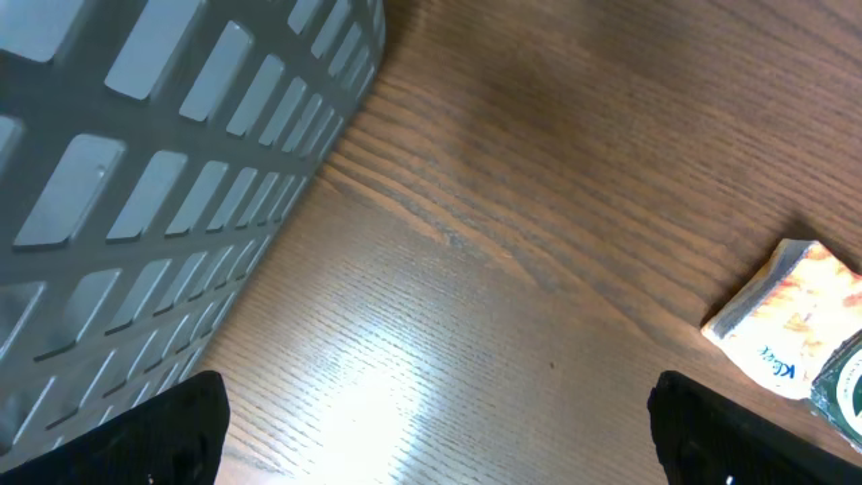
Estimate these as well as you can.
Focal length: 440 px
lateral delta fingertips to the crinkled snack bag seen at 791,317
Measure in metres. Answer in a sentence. With respect to the gripper tips, the lateral displacement of the crinkled snack bag seen at 791,317 is 0.192 metres right.
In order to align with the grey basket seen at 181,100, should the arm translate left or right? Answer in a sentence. Measured against the claw, the grey basket seen at 181,100 lies left.
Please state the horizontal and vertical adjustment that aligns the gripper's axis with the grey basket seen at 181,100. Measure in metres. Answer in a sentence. The sideways and vertical offset from the gripper's axis to the grey basket seen at 181,100 is 0.066 metres left and 0.056 metres up.
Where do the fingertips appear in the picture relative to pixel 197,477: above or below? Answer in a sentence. In the picture, the fingertips are above pixel 197,477.
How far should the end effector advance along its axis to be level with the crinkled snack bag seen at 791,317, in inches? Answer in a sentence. Along the gripper's pointing direction, the crinkled snack bag seen at 791,317 lies ahead of the fingertips by 4.8 inches.
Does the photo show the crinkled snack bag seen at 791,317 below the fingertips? No.
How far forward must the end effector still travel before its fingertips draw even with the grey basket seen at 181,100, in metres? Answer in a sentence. The fingertips would draw even with the grey basket seen at 181,100 after a forward move of 0.049 metres.
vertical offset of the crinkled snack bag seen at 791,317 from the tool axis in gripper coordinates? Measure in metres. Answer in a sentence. The up/down offset of the crinkled snack bag seen at 791,317 from the tool axis, in the tool frame, is 0.066 metres down.
